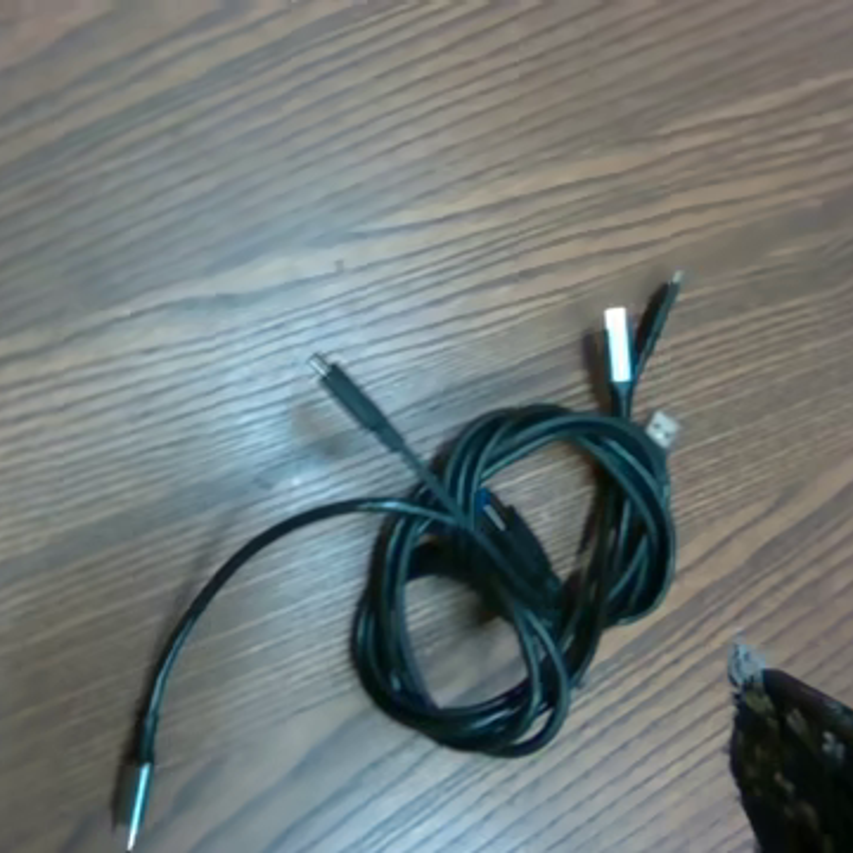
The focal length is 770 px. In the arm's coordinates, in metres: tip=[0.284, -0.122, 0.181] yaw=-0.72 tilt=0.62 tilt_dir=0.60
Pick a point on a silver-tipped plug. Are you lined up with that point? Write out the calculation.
Silver-tipped plug: at (133, 792)
Spot straight below the gripper: (275, 593)
Gap right in the picture ≈ -0.045 m
Gap up in the picture ≈ -0.065 m
Picture right, in the arm's axes = (cos(yaw), sin(yaw)) = (cos(-0.72), sin(-0.72)) = (0.752, -0.659)
Picture up, in the arm's axes = (-sin(yaw), cos(yaw)) = (0.659, 0.752)
Move = gap right * picture right + gap up * picture up = -0.045 * (0.752, -0.659) + (-0.065) * (0.659, 0.752) = (-0.077, -0.019) m
Target = tip + move = (0.284, -0.122) + (-0.077, -0.019) = (0.207, -0.141) m
Length of the move = sqrt((-0.077)^2 + (-0.019)^2) = 0.079 m
Lined up (within 0.02 m)? 0.079 >= 0.02, so no
